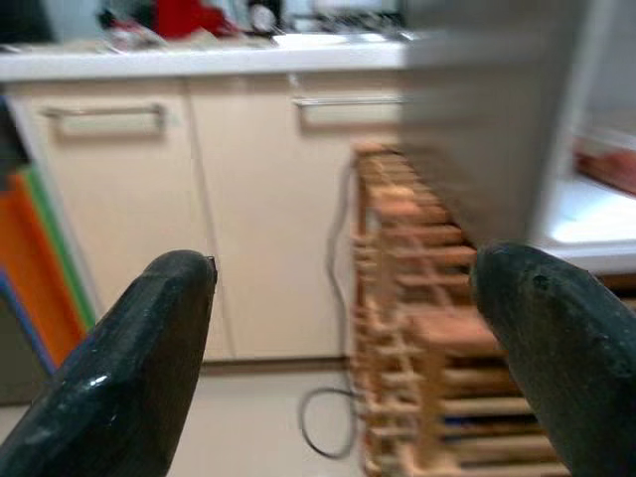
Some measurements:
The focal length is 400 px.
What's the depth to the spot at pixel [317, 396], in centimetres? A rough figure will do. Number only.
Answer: 102
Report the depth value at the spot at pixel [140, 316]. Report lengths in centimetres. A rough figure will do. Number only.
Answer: 7
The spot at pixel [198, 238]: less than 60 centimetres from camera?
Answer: No
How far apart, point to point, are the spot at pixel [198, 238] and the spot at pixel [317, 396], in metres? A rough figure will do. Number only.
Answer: 0.51
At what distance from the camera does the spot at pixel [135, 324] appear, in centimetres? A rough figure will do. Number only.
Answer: 7
